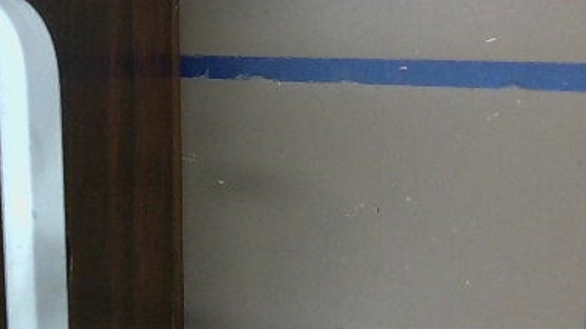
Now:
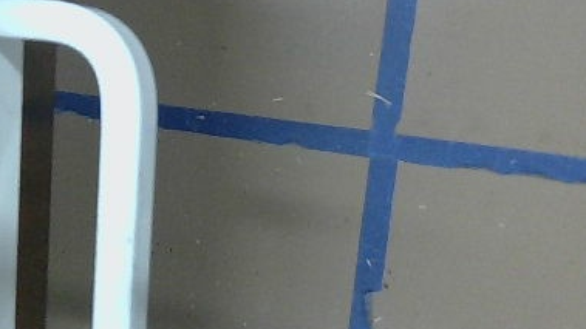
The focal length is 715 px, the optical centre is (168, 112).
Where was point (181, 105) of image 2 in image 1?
[380, 57]
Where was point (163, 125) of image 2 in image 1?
[353, 81]
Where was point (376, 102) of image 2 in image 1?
out of view
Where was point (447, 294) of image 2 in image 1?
out of view
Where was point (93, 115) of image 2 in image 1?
[282, 77]
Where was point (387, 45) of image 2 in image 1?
out of view
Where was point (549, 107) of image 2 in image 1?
out of view
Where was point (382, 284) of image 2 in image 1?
out of view
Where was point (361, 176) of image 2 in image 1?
out of view
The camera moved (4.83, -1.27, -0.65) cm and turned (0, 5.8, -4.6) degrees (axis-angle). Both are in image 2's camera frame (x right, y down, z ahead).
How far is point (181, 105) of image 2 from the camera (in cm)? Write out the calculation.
Match in image 1: (380, 57)
Lens distortion: small
Corrected for the turn = (380, 57) rotated by (0, -5.8, 4.6) degrees = (307, 72)
Disparity in x = 307 - 181 = 126 px
Pixels from centre = 307 - 168 = 139 px
Depth = (focal length * move right - pixels from centre * move ahead) / disparity = (715 * 4.83 - 139 * (-0.65)) / 126 = (3453.45 - (-90.35)) / 126 = 3543.8 / 126 = 28.1 cm
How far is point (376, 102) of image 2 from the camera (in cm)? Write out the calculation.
Match in image 1: out of view, so can't triangulate
Estimated depth: about 25.9 cm
